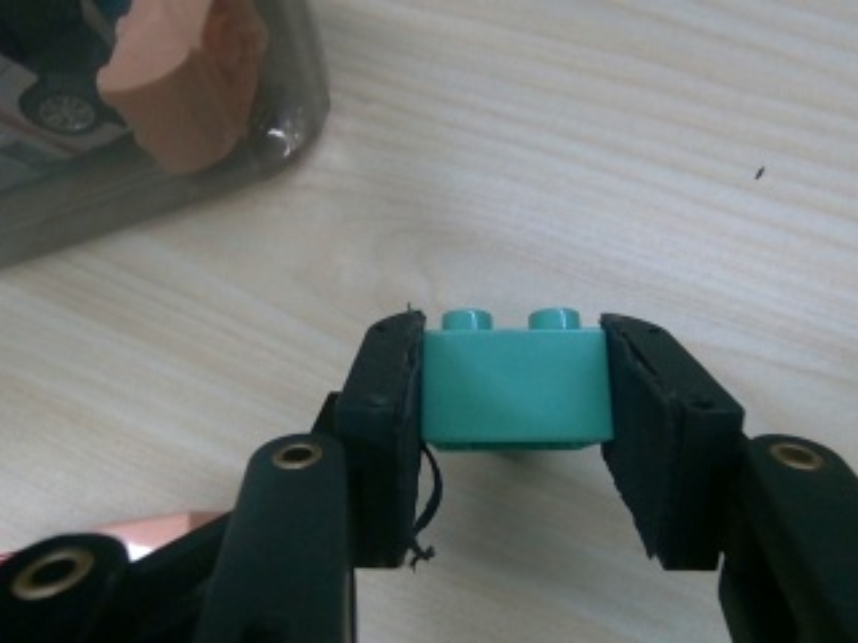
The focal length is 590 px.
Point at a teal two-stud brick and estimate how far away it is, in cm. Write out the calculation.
Location: (513, 384)
Edge pixels: (517, 330), (517, 448)
Apparent span = 448 − 330 = 118 px
Real span ≈ 1.9 cm
Depth = focal length × real span / apparent span = 590 × 1.9 / 118 = 9.5 cm
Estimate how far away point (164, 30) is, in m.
0.13
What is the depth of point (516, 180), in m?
0.16
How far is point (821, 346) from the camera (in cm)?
14.7
